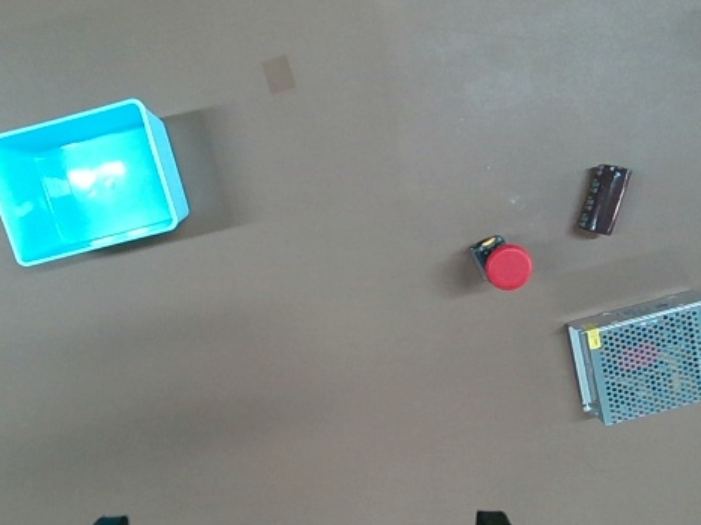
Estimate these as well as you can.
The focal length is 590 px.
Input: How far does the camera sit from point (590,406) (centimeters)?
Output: Around 57.8 cm
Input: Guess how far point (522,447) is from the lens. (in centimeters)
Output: Around 59.1 cm
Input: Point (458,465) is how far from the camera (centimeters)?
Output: Around 59.3 cm
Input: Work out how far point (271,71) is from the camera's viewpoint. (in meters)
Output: Around 0.541 m
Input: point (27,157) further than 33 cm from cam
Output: Yes
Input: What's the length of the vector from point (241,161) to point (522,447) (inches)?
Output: Around 15.8 in
